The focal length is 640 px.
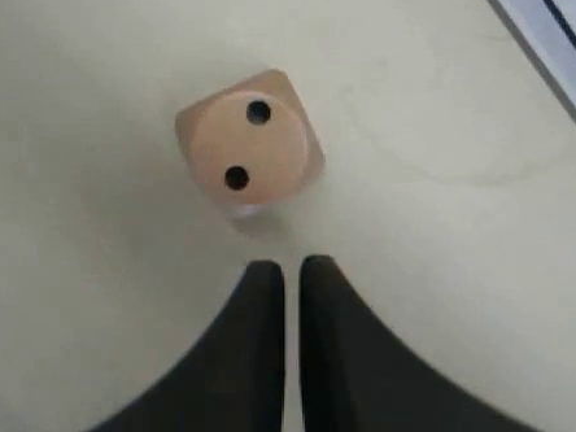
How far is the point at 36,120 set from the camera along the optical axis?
16.6 centimetres

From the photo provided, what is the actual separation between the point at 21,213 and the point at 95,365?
1.83 inches

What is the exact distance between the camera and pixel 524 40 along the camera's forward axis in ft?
0.56

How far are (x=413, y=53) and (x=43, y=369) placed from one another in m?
0.13

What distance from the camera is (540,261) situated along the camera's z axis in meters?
0.18

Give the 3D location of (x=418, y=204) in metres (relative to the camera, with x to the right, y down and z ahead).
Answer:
(0.036, -0.003, 0.178)

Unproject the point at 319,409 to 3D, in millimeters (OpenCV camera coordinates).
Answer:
(4, 27, 92)

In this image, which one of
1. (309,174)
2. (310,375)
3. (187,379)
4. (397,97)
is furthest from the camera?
(397,97)

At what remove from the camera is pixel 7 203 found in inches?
6.67

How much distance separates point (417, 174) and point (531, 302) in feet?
0.16

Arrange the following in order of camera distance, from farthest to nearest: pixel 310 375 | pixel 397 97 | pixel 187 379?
pixel 397 97 > pixel 310 375 > pixel 187 379

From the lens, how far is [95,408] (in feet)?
0.60

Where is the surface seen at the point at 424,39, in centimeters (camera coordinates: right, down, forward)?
(3.7, -4.7, 17.0)

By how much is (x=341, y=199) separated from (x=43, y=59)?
8.8 cm

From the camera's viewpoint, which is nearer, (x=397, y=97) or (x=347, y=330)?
(x=347, y=330)

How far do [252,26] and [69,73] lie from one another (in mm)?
50

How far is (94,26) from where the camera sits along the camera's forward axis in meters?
0.16

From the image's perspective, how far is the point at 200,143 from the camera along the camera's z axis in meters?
0.15

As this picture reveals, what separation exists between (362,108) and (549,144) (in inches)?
2.05

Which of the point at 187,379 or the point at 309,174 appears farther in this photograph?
the point at 309,174

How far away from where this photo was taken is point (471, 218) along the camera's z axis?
0.590ft

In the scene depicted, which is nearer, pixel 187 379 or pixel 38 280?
pixel 187 379

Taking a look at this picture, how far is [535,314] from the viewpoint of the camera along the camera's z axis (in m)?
0.19
